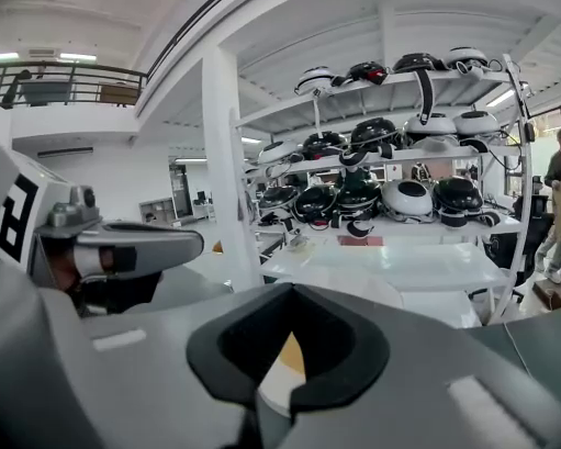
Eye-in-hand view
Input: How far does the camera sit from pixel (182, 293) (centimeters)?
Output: 165.6
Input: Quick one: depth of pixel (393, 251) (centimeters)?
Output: 122.2
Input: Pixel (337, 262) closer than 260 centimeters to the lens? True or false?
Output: True.
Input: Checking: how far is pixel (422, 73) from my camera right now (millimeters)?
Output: 427
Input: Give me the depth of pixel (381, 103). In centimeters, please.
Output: 87.7
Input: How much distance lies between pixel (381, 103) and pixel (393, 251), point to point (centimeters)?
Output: 118.3
